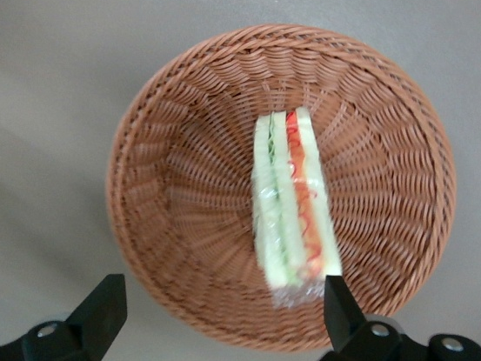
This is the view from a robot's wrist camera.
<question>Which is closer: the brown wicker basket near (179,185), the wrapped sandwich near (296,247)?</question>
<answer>the wrapped sandwich</answer>
